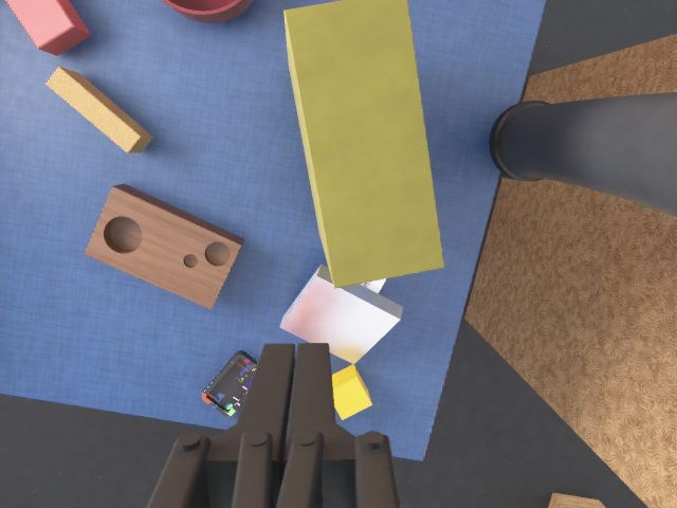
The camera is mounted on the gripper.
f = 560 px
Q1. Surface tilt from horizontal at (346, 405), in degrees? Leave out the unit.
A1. 0

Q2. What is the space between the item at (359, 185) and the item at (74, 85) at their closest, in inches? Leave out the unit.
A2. 6.3

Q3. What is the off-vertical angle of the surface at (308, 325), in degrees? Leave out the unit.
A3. 53

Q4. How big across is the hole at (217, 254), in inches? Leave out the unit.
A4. 1.1

